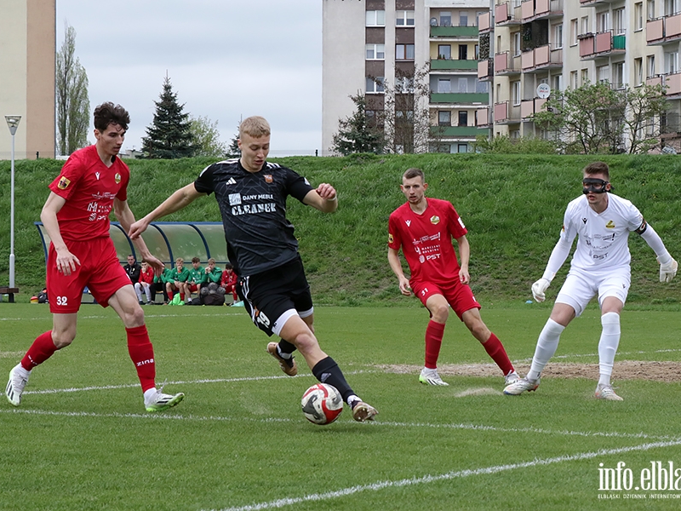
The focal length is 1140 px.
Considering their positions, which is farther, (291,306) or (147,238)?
(147,238)

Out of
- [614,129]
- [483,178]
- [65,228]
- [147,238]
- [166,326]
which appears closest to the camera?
[65,228]

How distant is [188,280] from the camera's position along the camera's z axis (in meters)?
32.0

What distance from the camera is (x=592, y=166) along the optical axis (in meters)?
9.62

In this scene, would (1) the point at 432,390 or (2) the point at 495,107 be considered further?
(2) the point at 495,107

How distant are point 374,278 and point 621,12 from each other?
34.3m

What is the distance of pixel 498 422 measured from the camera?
26.3ft

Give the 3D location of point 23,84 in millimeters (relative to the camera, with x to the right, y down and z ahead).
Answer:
(-19924, -10725, 71916)

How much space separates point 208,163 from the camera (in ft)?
155

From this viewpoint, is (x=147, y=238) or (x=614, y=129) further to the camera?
(x=614, y=129)

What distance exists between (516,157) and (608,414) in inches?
1444

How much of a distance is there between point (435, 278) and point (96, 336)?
7696 mm

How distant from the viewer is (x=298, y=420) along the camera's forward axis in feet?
26.9

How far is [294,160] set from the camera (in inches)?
1895

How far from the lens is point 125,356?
13897 mm

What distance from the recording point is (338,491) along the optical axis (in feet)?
18.1

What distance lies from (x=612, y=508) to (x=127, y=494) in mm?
2288

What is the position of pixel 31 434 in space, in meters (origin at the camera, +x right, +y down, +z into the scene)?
(-2.00, 1.16, 7.41)

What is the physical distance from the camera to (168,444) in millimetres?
6997

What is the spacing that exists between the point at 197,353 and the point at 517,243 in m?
23.9

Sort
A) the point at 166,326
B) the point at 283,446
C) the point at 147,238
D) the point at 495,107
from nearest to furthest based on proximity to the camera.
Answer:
1. the point at 283,446
2. the point at 166,326
3. the point at 147,238
4. the point at 495,107

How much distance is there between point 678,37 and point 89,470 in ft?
182

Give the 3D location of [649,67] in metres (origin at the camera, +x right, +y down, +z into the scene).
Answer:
(16.55, -10.04, 60.93)
